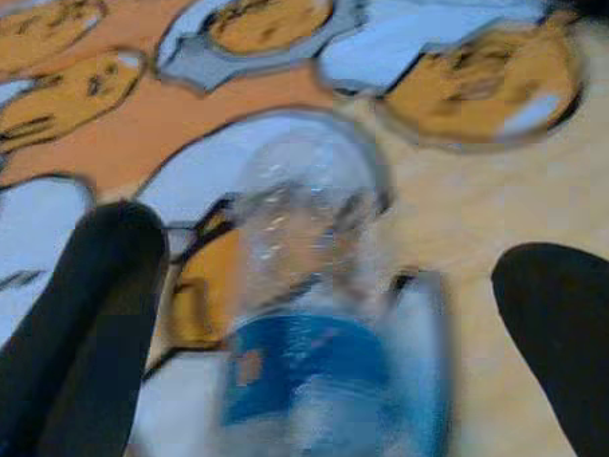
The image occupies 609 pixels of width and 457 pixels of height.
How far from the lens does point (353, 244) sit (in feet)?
0.83

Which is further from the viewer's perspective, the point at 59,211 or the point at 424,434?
the point at 59,211

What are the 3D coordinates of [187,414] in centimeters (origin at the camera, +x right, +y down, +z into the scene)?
(-4.4, 7.1, 21.0)

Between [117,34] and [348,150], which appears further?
[117,34]

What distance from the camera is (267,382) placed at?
165 mm

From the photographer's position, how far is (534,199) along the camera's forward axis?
254mm

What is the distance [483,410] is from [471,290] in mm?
51

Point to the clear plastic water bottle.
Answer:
(309, 357)

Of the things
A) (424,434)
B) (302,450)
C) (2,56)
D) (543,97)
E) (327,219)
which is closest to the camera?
(302,450)

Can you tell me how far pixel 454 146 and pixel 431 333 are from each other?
116mm

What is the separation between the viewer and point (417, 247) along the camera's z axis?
0.25m

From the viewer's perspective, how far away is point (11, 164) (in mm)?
365

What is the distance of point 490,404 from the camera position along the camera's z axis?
0.19m

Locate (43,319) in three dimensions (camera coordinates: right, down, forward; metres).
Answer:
(-0.032, 0.011, 0.068)

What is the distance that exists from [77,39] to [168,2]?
0.310ft

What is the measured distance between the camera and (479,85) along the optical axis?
32.4cm

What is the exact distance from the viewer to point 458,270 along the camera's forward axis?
9.18 inches

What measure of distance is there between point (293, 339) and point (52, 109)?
0.33 metres
